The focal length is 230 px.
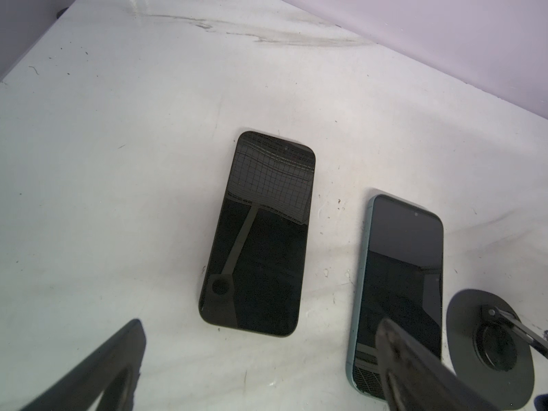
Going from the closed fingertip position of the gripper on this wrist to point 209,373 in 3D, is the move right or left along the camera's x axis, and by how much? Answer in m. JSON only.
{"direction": "left", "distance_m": 0.038}

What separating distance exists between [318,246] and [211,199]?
97 millimetres

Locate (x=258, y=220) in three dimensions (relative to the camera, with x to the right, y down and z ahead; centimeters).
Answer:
(-1.3, 1.1, 18.7)

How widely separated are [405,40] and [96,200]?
1.326ft

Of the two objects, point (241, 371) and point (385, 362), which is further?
point (241, 371)

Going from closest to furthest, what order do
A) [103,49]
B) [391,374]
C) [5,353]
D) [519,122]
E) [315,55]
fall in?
[391,374]
[5,353]
[103,49]
[315,55]
[519,122]

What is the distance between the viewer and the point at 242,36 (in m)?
0.250

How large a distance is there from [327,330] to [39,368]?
7.31 inches

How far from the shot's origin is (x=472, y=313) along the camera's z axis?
0.213 m

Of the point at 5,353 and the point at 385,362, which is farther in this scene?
the point at 5,353

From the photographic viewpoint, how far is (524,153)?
0.977 ft

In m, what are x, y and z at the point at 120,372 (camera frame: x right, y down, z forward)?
(-0.053, 0.054, 0.078)

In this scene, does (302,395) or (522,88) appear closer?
(302,395)

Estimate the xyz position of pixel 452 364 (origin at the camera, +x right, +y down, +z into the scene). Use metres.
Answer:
(0.143, 0.119, 0.195)

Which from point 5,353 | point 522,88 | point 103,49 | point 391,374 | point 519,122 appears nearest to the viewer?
point 391,374

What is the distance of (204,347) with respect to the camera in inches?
6.14

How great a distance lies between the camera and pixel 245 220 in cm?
18.4

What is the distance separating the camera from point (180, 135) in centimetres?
19.8

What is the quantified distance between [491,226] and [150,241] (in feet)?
1.064

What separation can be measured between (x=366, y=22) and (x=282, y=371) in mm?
390

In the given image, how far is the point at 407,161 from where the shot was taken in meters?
0.250

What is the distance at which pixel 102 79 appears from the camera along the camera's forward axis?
0.196 metres

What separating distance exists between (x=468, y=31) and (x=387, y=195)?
0.252 m

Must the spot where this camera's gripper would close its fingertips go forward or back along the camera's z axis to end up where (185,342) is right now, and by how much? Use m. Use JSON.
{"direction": "forward", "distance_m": 0.059}

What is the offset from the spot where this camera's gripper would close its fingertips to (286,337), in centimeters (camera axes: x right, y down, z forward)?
(1.4, 4.0, 7.6)

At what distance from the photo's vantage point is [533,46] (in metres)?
0.297

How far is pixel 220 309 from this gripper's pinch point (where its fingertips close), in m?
0.077
